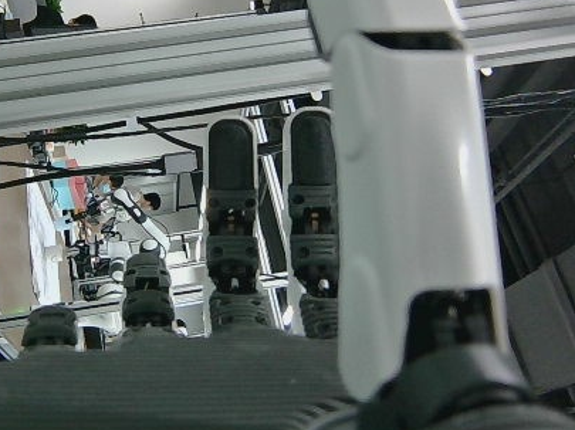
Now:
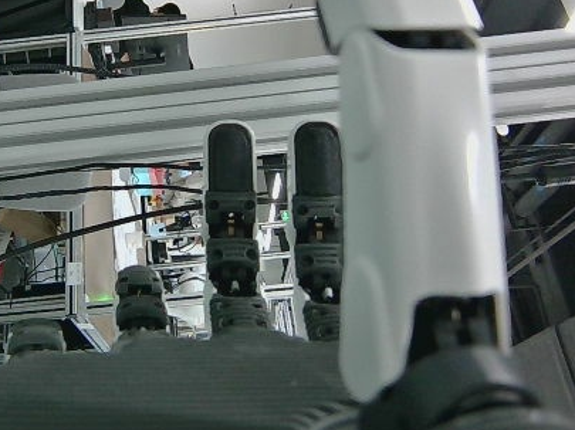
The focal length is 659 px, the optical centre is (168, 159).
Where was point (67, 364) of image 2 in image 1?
on the gripper
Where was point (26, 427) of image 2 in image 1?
on the gripper
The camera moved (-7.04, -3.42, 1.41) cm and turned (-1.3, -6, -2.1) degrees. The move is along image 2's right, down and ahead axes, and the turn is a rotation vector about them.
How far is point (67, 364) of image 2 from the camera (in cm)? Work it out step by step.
In image 1: it moves with the camera, so can't triangulate
Depth ≈ 10.6 cm
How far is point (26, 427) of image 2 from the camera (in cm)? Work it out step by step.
In image 1: it moves with the camera, so can't triangulate
Depth ≈ 8.9 cm
